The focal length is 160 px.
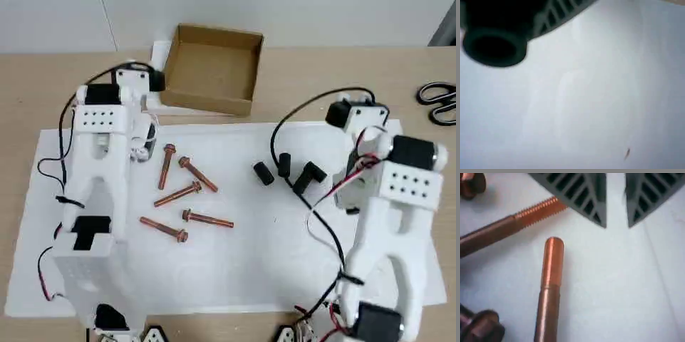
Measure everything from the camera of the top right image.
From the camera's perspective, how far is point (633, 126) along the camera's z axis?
25.7 cm

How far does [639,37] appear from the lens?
21.2 centimetres

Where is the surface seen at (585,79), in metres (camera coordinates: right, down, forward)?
(0.023, -0.004, 0.231)

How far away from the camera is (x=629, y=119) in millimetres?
253

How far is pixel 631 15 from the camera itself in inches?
8.02

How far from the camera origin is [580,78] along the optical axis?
230 millimetres

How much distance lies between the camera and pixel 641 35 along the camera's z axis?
212 mm

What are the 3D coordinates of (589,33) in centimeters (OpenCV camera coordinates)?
(2.5, -6.4, 21.0)

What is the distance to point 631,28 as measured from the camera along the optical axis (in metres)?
0.209

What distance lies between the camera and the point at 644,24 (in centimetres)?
20.7

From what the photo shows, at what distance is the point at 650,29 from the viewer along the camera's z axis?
21.0cm

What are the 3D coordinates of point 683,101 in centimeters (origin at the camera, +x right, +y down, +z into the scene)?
(17.2, 2.9, 24.3)
